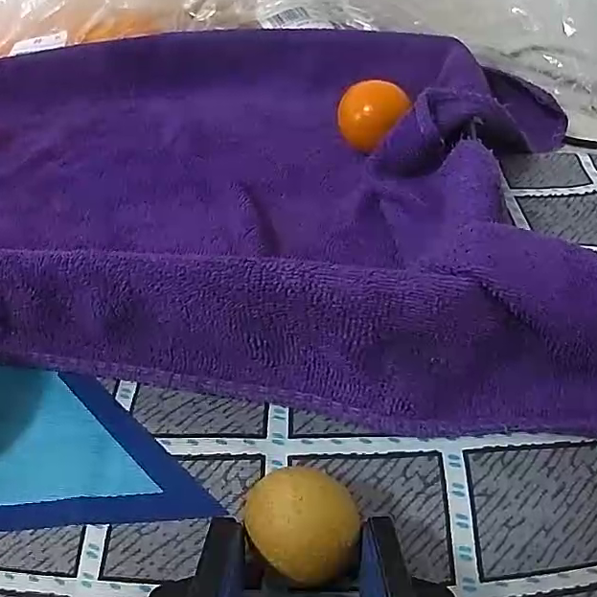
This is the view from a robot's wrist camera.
(1) Could the gripper sweep through the whole right half of the photo and hit the part of the purple towel @ x=195, y=233? Format: JSON
Solution: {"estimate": "no"}
(2) To move the purple towel @ x=195, y=233 toward the middle of the image, do I slide it right or left? Format: JSON
Solution: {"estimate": "right"}
